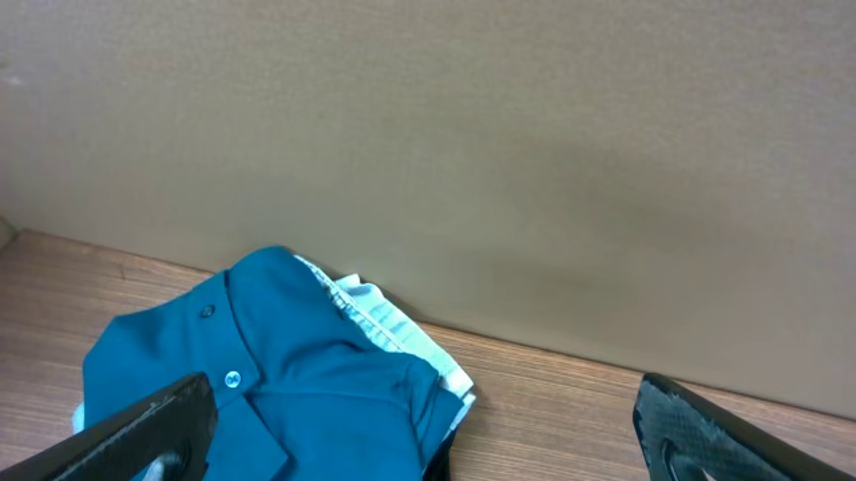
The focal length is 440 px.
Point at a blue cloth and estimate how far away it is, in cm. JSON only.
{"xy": [340, 409], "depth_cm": 31.8}
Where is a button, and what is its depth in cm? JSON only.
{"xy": [233, 378], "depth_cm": 31.5}
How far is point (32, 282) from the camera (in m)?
0.469
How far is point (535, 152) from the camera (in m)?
0.254
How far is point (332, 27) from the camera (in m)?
0.215
